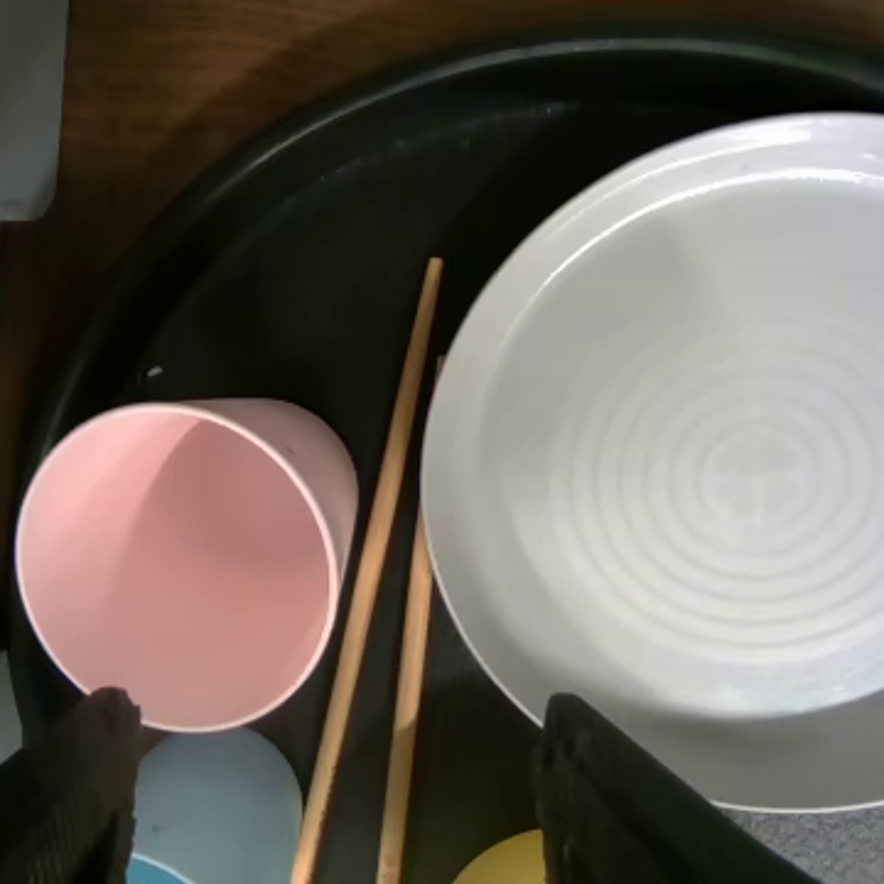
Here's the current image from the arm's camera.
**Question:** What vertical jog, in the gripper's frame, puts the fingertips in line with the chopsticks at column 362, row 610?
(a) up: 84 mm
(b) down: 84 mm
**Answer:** b

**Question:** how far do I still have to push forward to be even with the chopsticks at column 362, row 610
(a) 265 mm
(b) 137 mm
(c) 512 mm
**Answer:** b

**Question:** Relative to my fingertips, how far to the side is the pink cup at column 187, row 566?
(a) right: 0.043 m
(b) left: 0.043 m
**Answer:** b

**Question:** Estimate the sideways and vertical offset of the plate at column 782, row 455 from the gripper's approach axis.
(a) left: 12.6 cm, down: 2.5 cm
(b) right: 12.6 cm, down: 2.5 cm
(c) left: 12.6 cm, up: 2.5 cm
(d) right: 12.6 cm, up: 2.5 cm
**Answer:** b

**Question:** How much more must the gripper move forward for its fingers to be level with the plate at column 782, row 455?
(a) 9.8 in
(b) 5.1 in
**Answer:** b

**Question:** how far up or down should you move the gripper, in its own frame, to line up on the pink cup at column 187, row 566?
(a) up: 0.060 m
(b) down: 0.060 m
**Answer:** b

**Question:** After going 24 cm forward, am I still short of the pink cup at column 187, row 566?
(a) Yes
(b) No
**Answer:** b

